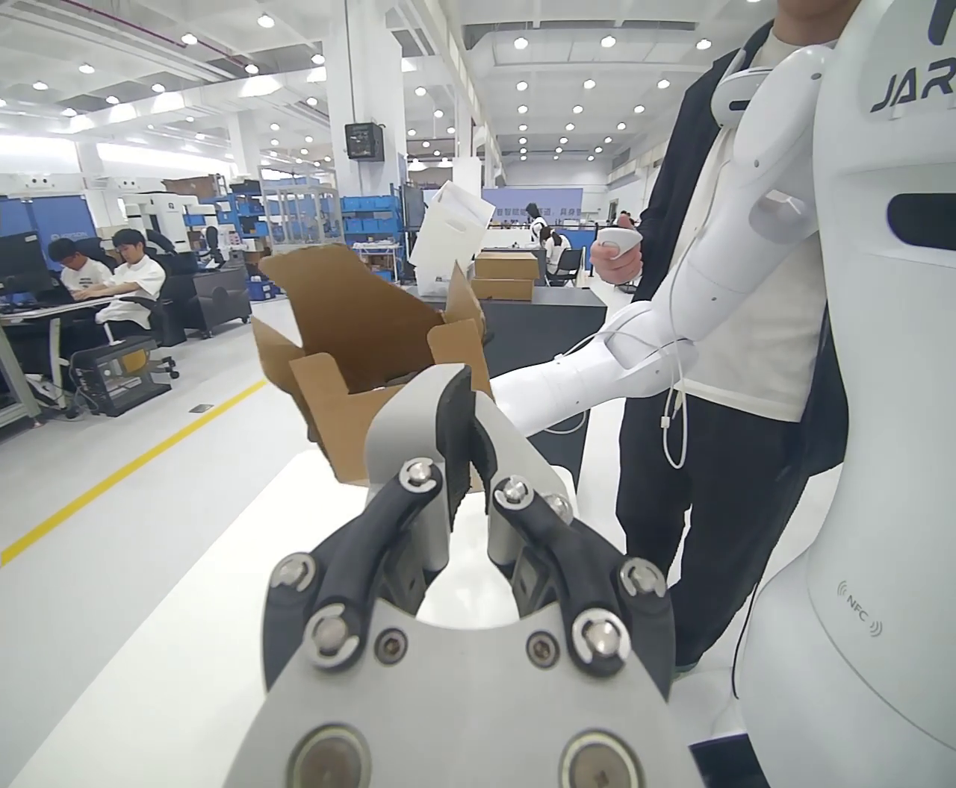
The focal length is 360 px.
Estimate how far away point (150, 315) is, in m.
2.721
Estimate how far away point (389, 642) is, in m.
0.062
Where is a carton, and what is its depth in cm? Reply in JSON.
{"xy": [503, 274], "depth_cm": 118.5}
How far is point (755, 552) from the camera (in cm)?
68.8
